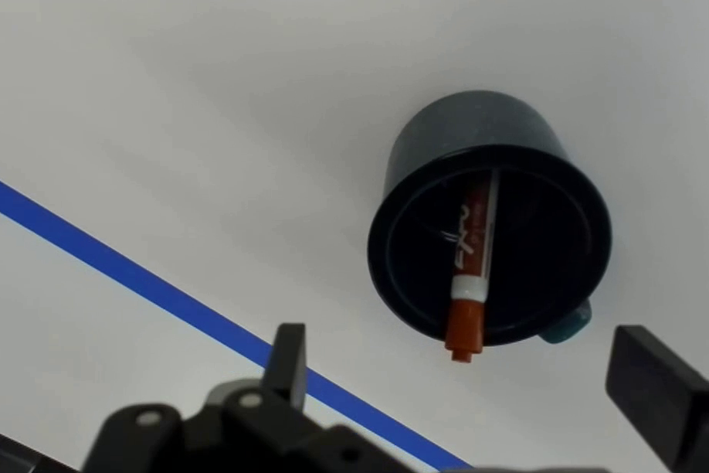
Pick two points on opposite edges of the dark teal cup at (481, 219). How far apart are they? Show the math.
Actual span: about 9.6 cm
Edges: (385, 194), (610, 253)
Apparent span = sqrt((610 - 385)^2 + (253 - 194)^2) = 233 px
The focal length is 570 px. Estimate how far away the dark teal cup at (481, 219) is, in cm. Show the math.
Depth = focal length * actual span / apparent span = 570 * 9.6 / 233 = 23.5 cm
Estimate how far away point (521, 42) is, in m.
0.276
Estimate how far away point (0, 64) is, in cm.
31.4
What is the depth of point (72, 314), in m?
0.415
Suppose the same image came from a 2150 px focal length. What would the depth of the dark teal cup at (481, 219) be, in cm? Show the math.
Depth = focal length * actual span / apparent span = 2150 * 9.6 / 233 = 88.6 cm
